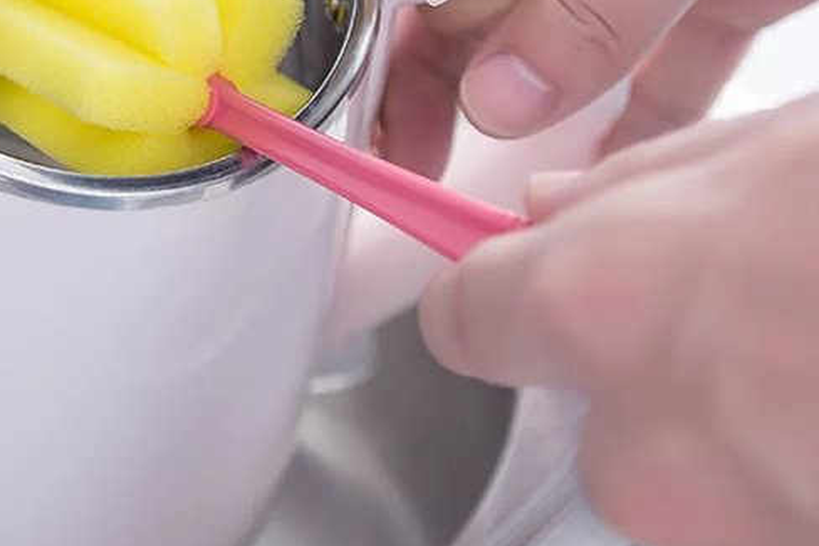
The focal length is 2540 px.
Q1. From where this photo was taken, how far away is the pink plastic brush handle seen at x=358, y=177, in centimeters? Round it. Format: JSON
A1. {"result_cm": 45}

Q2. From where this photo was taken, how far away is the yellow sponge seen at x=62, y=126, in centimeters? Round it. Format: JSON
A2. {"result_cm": 47}

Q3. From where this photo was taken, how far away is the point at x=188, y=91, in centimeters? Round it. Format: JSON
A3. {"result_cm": 46}

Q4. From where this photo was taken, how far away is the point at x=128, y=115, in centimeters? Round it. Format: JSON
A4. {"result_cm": 45}

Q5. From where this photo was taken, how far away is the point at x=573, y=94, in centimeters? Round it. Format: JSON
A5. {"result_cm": 55}

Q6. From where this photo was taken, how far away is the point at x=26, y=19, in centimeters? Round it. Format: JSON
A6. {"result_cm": 47}

